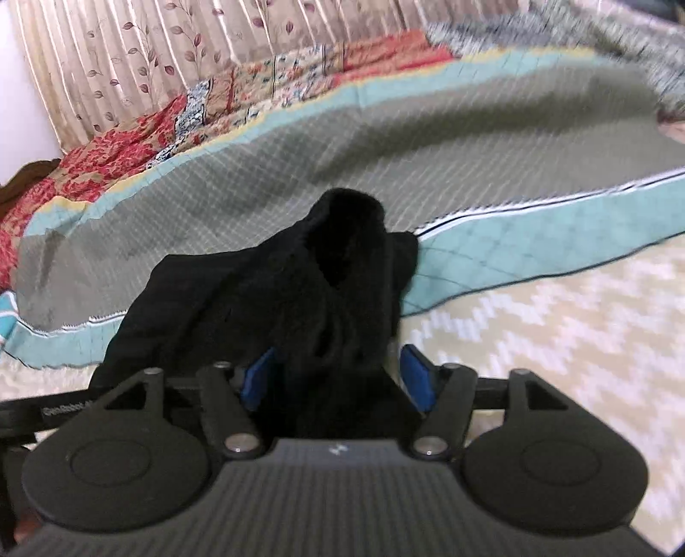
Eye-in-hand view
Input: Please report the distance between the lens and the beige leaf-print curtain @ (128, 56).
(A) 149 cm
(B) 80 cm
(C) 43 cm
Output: B
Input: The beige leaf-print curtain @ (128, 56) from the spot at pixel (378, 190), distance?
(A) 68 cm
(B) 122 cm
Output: B
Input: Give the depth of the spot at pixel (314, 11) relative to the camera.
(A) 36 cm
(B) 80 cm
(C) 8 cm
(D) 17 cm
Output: B
